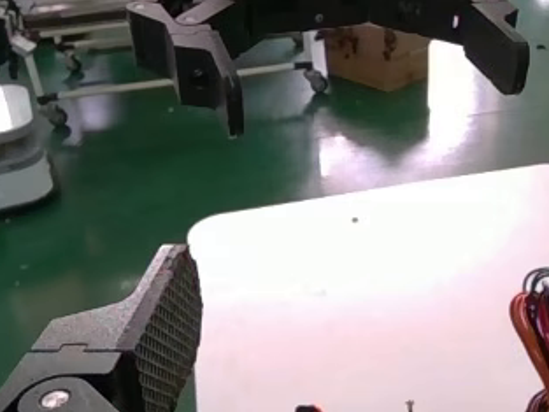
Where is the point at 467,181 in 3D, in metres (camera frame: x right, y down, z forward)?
(0.273, -0.035, 1.055)

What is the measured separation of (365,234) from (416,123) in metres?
1.68

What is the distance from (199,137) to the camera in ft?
8.64

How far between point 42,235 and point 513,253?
5.267 ft

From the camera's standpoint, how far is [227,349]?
2.689 ft

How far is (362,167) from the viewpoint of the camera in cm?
235.3

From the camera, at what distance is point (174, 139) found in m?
2.65

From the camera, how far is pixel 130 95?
3003mm

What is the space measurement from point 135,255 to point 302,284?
1249 mm

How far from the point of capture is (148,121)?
9.120ft

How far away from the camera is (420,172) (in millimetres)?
2289

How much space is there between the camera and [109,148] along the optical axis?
264.4 cm

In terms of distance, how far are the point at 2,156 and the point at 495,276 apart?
175.5cm

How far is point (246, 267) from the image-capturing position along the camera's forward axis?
3.085ft

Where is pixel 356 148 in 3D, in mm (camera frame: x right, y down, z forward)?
(271, -186, 2461)

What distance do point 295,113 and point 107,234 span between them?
2.807ft

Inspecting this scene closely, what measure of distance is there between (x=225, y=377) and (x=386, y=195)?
0.38 metres

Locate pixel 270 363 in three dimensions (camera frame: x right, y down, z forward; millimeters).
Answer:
(-1, 162, 789)
